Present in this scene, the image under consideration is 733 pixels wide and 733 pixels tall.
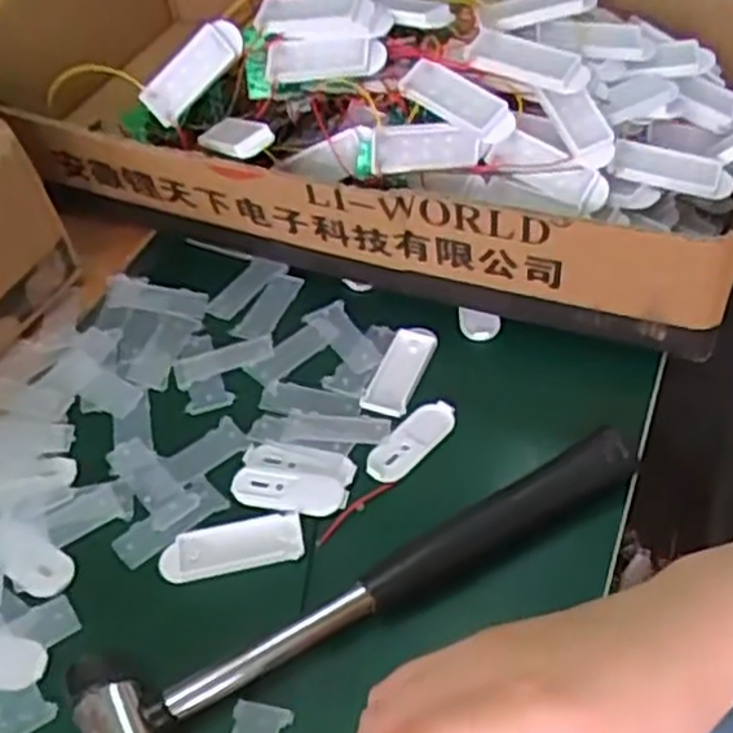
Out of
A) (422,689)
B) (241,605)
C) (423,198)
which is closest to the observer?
(422,689)

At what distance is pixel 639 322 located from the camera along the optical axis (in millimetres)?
389

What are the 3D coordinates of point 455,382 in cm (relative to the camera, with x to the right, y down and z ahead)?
(4.5, 0.8, 43.2)

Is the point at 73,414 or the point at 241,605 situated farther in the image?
the point at 73,414

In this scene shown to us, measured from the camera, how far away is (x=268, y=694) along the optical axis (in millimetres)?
311

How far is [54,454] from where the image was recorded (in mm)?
391

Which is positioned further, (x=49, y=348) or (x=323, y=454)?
(x=49, y=348)

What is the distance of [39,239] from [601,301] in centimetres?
26.8

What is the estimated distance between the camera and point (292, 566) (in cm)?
35.2

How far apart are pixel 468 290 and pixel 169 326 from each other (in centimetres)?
15.3

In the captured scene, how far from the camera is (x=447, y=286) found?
1.381 feet

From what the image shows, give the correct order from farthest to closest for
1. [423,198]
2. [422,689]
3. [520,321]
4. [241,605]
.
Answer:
[520,321], [423,198], [241,605], [422,689]

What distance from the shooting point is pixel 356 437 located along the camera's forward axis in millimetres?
386

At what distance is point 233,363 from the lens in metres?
0.426

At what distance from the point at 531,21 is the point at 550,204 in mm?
90

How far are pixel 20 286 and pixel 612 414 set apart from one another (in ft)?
0.955

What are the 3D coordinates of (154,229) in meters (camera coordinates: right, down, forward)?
(-0.116, -0.075, 0.487)

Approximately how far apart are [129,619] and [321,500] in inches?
3.49

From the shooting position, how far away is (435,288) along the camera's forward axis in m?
0.428

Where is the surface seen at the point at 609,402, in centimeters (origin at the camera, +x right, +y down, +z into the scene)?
(11.9, 1.8, 41.2)

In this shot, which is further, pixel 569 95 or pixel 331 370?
pixel 331 370

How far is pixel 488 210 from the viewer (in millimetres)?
370

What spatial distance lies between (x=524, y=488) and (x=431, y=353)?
0.321ft
